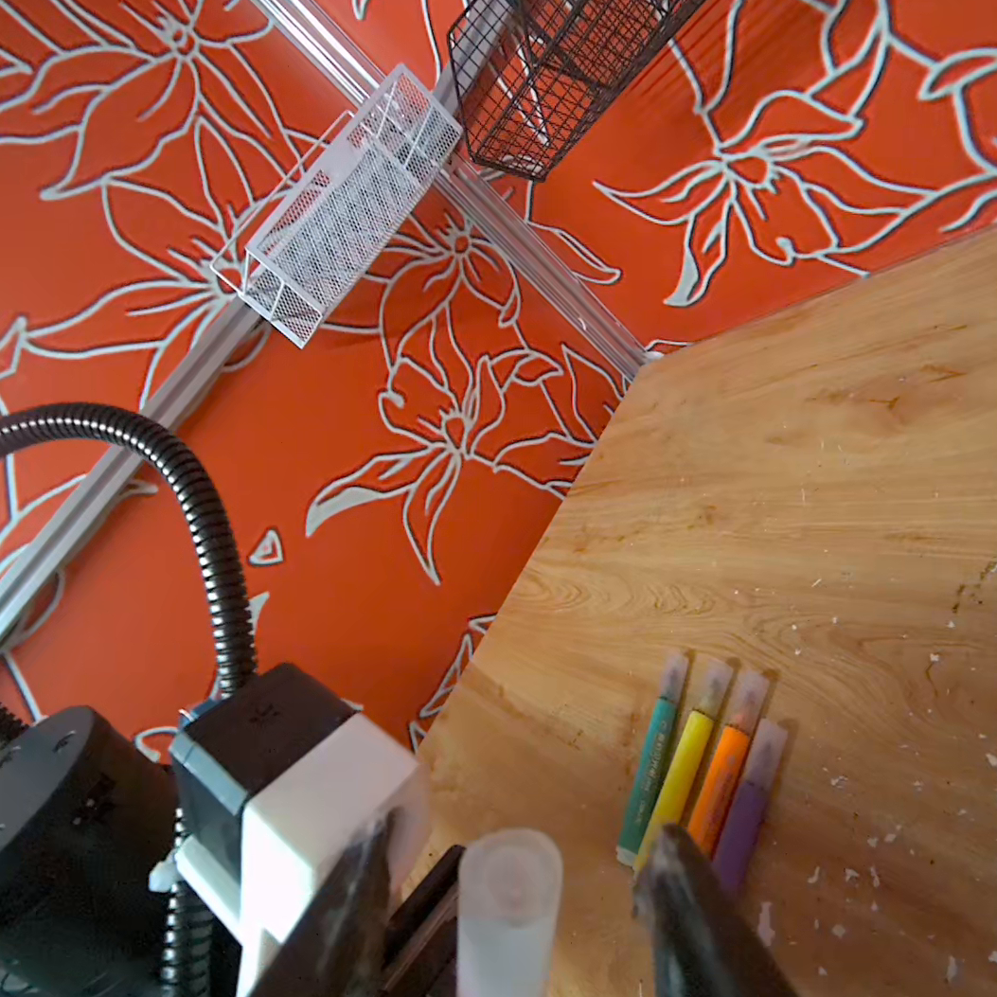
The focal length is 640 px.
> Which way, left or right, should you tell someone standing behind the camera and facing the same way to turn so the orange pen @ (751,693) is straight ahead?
right
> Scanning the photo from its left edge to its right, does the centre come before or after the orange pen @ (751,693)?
before
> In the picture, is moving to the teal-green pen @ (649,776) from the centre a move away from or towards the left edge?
away from
